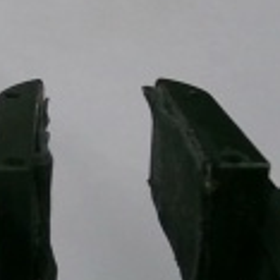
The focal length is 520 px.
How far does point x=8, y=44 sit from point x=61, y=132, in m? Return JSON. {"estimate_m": 0.070}
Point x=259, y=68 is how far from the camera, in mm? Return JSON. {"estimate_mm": 296}
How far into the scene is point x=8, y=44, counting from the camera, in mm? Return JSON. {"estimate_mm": 286}
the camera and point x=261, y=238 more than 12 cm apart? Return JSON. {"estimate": false}
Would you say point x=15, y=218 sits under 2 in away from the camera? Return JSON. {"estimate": false}
